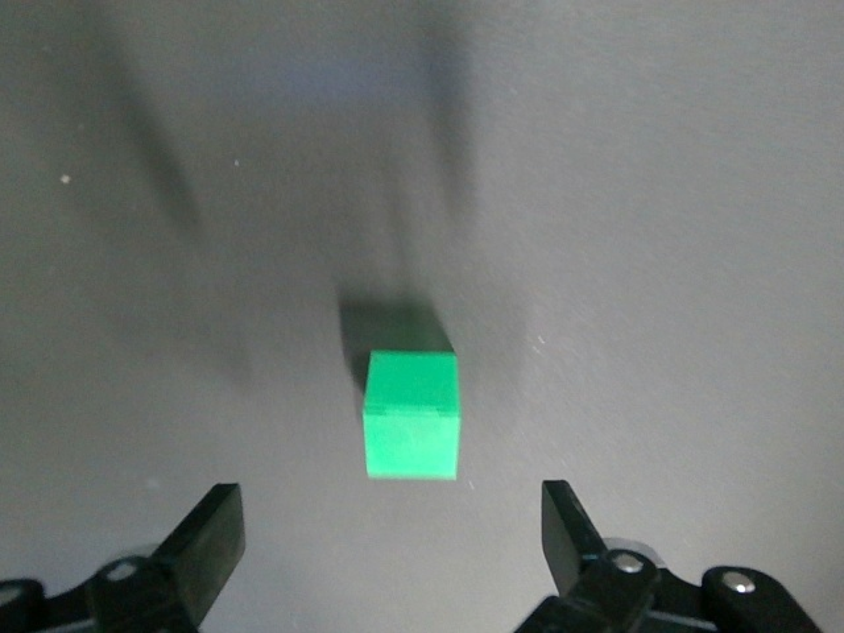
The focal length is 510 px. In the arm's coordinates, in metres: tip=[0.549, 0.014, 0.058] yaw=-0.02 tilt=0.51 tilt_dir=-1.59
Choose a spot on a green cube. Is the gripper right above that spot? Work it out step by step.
Green cube: at (410, 416)
Spot straight below the gripper: (397, 445)
Error right in the picture ≈ 0.006 m
Error up in the picture ≈ 0.013 m
Picture right, in the arm's axes = (cos(yaw), sin(yaw)) = (cos(-0.02), sin(-0.02)) = (1.000, -0.020)
Picture up, in the arm's axes = (-sin(yaw), cos(yaw)) = (0.020, 1.000)
Move = error right × picture right + error up × picture up = 0.006 × (1.000, -0.020) + 0.013 × (0.020, 1.000) = (0.006, 0.013) m
Goal = tip + move = (0.549, 0.014) + (0.006, 0.013) = (0.555, 0.027) m
Length of the move = √(0.006² + 0.013²) = 0.014 m
Lined up (within 0.02 m)? 0.014 < 0.02, so yes
